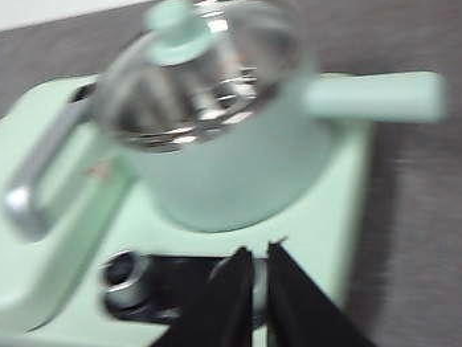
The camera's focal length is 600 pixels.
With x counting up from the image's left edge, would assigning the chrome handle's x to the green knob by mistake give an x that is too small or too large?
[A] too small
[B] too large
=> [A] too small
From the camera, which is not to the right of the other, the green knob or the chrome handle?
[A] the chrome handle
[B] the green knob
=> [A] the chrome handle
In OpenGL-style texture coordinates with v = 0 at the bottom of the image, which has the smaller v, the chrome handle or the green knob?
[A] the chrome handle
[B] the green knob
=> [A] the chrome handle
